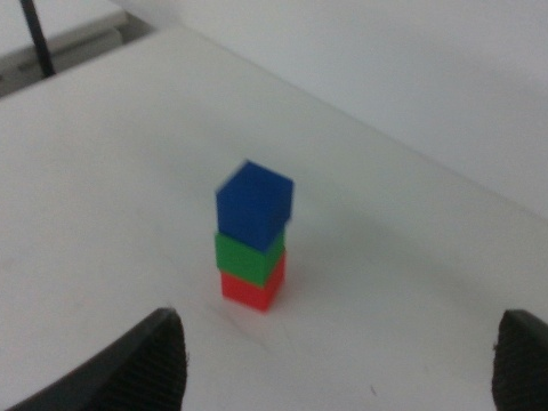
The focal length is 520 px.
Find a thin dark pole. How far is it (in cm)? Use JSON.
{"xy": [42, 41], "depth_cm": 75.9}
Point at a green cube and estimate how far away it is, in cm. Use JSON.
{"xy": [250, 264], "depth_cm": 47.8}
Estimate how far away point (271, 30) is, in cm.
80.5
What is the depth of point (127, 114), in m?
0.732
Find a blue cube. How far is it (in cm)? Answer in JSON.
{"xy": [255, 194], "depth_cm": 44.2}
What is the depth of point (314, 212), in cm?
64.2
